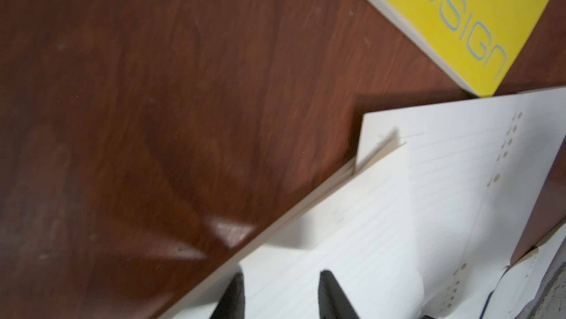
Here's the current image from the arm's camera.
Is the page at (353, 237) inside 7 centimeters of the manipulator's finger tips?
Yes

